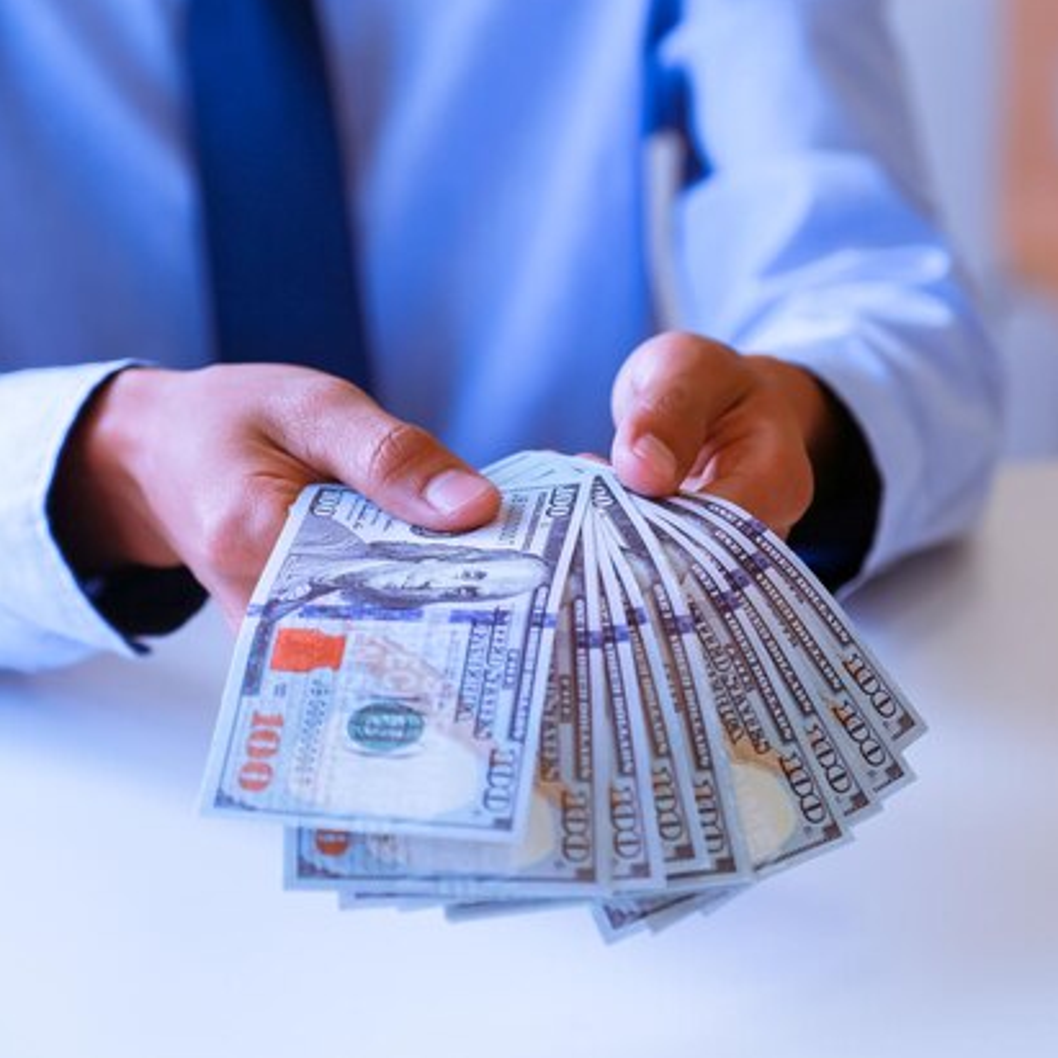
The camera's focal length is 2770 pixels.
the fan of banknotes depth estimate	0.599 m
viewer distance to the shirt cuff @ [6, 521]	0.702 m
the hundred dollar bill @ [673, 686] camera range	0.610 m
